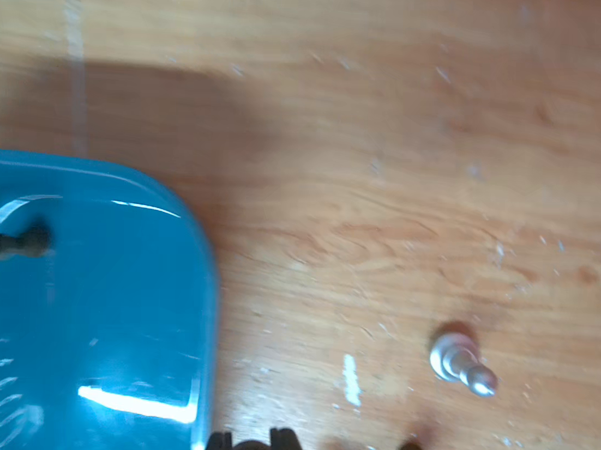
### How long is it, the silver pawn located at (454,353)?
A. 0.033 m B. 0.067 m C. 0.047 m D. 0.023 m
A

